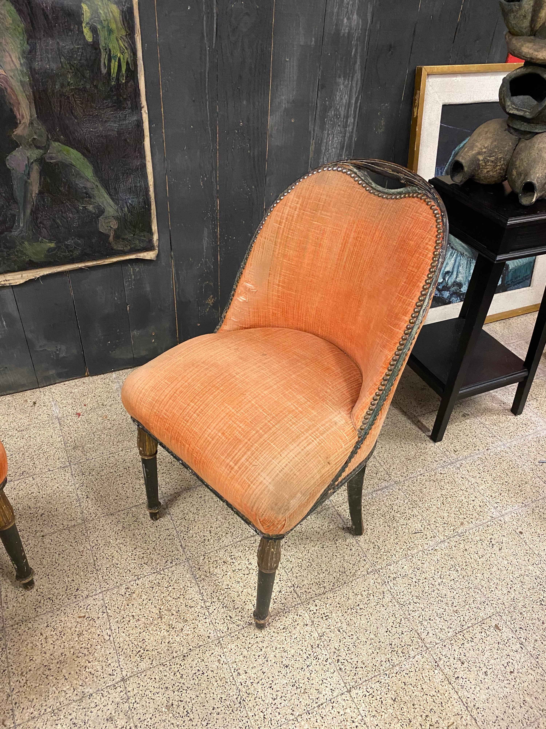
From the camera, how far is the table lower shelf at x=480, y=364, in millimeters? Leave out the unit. 2038
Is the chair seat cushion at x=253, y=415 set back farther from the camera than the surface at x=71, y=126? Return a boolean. False
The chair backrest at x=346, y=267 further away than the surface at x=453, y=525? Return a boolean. False
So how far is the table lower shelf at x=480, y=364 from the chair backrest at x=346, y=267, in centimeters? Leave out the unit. 67.7
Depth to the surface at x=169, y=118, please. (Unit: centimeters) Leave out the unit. 181.3
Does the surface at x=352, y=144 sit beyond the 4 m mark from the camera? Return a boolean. False
